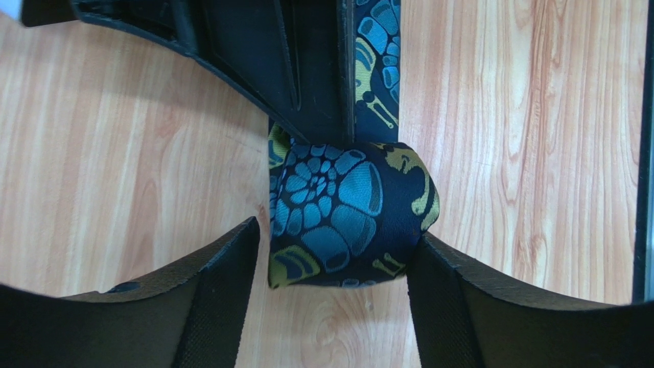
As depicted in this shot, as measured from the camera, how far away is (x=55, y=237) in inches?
6.50

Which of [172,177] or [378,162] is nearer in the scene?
[378,162]

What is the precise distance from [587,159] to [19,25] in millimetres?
316

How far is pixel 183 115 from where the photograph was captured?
0.570 feet

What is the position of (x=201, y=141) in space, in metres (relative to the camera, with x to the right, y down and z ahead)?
(-0.068, -0.024, 0.173)

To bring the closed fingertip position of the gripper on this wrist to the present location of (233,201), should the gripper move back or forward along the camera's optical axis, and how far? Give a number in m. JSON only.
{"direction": "forward", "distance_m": 0.023}

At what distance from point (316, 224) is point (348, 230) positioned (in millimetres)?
11

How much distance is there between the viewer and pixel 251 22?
0.12 meters

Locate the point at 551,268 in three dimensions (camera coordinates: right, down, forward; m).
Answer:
(0.121, 0.045, 0.181)

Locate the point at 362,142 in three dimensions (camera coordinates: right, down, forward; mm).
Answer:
(12, -17, 129)

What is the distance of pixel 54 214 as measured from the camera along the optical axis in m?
0.17

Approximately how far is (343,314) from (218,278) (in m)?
0.09

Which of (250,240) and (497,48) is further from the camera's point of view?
(497,48)

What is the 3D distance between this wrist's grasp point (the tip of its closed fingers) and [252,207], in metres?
0.05

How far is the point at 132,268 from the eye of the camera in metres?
0.17

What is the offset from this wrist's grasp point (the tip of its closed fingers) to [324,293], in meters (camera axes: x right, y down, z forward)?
(-0.003, 0.036, 0.023)

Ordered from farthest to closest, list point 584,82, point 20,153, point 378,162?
point 584,82 → point 20,153 → point 378,162

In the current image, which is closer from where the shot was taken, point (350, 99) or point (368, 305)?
point (350, 99)

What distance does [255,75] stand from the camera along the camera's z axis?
13.0 centimetres

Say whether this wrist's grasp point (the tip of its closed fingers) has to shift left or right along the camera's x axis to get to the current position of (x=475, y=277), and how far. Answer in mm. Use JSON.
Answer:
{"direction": "right", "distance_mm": 38}

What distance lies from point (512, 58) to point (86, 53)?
0.23 metres

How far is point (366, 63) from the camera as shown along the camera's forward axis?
135 mm

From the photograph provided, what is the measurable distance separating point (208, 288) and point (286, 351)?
0.10 meters

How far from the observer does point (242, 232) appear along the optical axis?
126 millimetres

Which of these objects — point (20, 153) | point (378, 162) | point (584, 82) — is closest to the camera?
point (378, 162)

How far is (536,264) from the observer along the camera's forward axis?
0.592 feet

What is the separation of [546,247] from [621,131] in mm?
82
